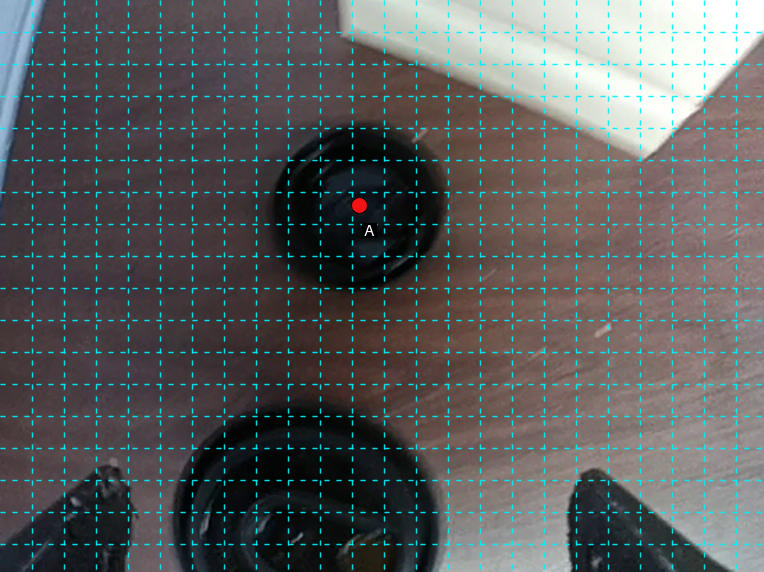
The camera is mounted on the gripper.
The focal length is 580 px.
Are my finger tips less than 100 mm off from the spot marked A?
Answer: no
